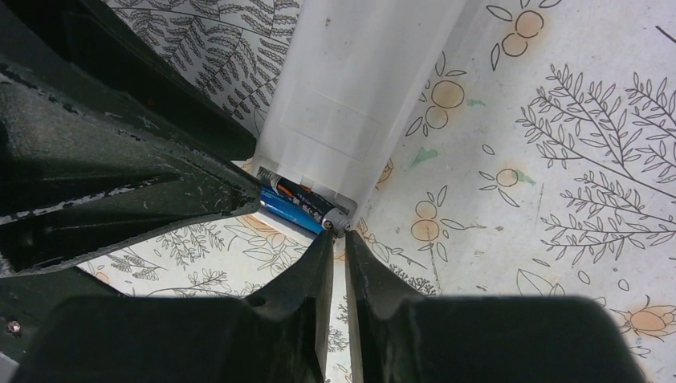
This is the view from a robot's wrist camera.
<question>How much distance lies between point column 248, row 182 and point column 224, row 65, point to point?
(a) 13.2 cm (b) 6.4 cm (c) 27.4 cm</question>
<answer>(b) 6.4 cm</answer>
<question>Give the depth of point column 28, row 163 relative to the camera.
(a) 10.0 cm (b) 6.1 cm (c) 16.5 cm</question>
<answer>(a) 10.0 cm</answer>
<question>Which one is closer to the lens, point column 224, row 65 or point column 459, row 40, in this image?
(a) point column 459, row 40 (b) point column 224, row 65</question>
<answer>(a) point column 459, row 40</answer>
